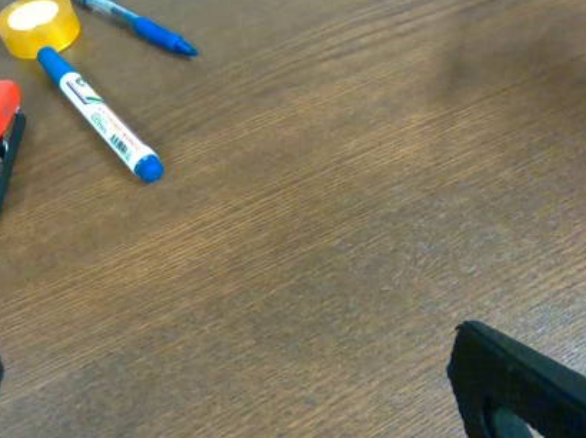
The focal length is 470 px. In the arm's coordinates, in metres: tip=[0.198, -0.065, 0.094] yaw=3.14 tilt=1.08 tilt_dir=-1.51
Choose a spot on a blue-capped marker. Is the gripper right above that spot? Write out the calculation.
Blue-capped marker: pixel (139, 157)
Going straight down, the gripper lands at: (257, 424)
Error right in the image ~ -0.058 m
Error up in the image ~ 0.127 m
Image right, in the arm's axes = (cos(yaw), sin(yaw)) = (cos(3.14), sin(3.14)) = (-1.000, 0.002)
Image up, in the arm's axes = (-sin(yaw), cos(yaw)) = (-0.002, -1.000)
Move = error right * image right + error up * image up = -0.058 * (-1.000, 0.002) + 0.127 * (-0.002, -1.000) = (0.058, -0.127) m
Goal = tip + move = (0.198, -0.065) + (0.058, -0.127) = (0.256, -0.192) m
Distance to move = sqrt(0.058**2 + (-0.127)**2) = 0.140 m
Lined up (within 0.02 m)? 0.140 >= 0.02, so no
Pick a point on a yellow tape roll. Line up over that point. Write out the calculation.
Yellow tape roll: pixel (37, 23)
Going straight down, the gripper lands at: (257, 424)
Error right in the image ~ -0.143 m
Error up in the image ~ 0.247 m
Image right, in the arm's axes = (cos(yaw), sin(yaw)) = (cos(3.14), sin(3.14)) = (-1.000, 0.002)
Image up, in the arm's axes = (-sin(yaw), cos(yaw)) = (-0.002, -1.000)
Move = error right * image right + error up * image up = -0.143 * (-1.000, 0.002) + 0.247 * (-0.002, -1.000) = (0.143, -0.247) m
Goal = tip + move = (0.198, -0.065) + (0.143, -0.247) = (0.341, -0.312) m
Distance to move = sqrt(0.143**2 + (-0.247)**2) = 0.285 m
Already lined up (within 0.02 m)? 0.285 >= 0.02, so no
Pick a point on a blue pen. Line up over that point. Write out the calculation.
Blue pen: pixel (159, 36)
Going straight down, the gripper lands at: (257, 424)
Error right in the image ~ -0.059 m
Error up in the image ~ 0.236 m
Image right, in the arm's axes = (cos(yaw), sin(yaw)) = (cos(3.14), sin(3.14)) = (-1.000, 0.002)
Image up, in the arm's axes = (-sin(yaw), cos(yaw)) = (-0.002, -1.000)
Move = error right * image right + error up * image up = -0.059 * (-1.000, 0.002) + 0.236 * (-0.002, -1.000) = (0.059, -0.236) m
Goal = tip + move = (0.198, -0.065) + (0.059, -0.236) = (0.257, -0.301) m
Distance to move = sqrt(0.059**2 + (-0.236)**2) = 0.243 m
Already lined up (within 0.02 m)? 0.243 >= 0.02, so no
